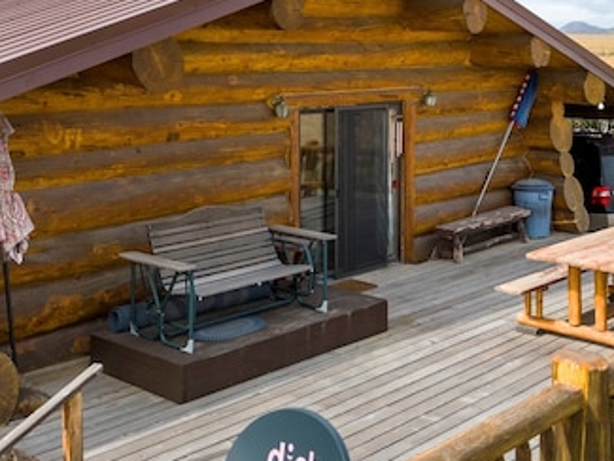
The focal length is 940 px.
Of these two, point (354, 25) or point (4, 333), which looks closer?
point (4, 333)

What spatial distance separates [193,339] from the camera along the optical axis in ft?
21.9

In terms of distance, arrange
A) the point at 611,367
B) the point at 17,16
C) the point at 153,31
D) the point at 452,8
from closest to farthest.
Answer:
the point at 611,367
the point at 153,31
the point at 17,16
the point at 452,8

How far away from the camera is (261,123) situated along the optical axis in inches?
334

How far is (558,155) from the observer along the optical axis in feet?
37.8

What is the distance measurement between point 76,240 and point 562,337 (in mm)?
3929

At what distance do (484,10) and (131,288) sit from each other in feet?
14.5

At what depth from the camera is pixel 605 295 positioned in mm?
7158

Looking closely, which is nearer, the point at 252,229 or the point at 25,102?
the point at 25,102

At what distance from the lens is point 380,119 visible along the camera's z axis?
981 cm

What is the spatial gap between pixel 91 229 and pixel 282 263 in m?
1.62

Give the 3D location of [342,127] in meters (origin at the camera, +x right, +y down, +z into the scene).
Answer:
(0.36, -1.03, 9.43)

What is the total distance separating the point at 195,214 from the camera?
7687 millimetres

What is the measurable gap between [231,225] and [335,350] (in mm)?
1388

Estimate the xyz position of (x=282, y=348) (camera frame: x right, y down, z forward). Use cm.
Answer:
(-18, 87, 695)

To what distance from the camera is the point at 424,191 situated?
10.3m

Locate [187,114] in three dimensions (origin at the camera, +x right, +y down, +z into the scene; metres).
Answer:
(-0.98, -0.96, 7.84)

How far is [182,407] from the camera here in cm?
626

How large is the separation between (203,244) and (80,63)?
214cm

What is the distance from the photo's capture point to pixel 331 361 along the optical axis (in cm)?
710

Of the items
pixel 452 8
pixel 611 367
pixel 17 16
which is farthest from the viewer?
pixel 452 8

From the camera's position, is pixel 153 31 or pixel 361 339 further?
pixel 361 339

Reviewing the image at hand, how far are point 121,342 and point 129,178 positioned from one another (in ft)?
4.46
